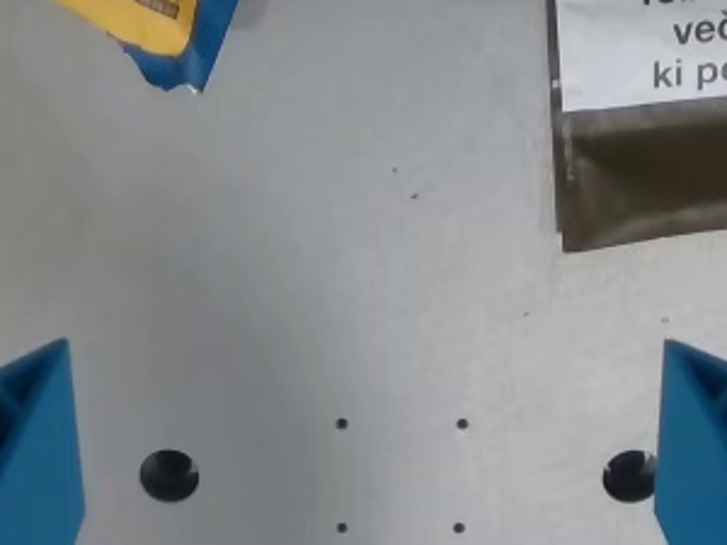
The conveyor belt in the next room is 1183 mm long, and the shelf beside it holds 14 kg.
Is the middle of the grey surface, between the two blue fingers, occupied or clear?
It is clear, apart from a few small holes and specks.

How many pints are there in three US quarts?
There are six pints in three US quarts.

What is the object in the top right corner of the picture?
A brown pouch with a white printed label

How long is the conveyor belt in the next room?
The conveyor belt is 1183 mm long.

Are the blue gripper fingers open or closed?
The gripper is open, with its fingers wide apart.

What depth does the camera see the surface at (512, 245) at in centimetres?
41.3

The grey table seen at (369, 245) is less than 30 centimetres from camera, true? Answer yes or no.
No

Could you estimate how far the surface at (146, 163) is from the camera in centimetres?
40.4

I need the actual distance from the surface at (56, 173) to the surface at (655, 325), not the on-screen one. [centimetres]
17.5

